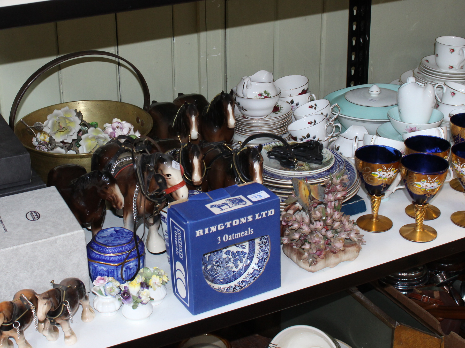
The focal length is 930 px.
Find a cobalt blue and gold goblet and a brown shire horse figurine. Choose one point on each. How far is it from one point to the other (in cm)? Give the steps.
Cobalt blue and gold goblet: pixel (376, 181), depth ≈ 166.7 cm
Brown shire horse figurine: pixel (149, 191), depth ≈ 157.2 cm
Offset across the image ≈ 40.5 cm
Depth offset = 166.7 - 157.2 = 9.5 cm
Total distance = √(offset across the image² + depth offset²) = √(40.5² + 9.5²) = 41.6 cm
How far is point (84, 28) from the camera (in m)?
1.978
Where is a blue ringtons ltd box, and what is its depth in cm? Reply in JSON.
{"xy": [225, 245], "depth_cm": 149.1}
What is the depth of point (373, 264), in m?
1.622
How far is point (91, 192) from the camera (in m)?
1.592
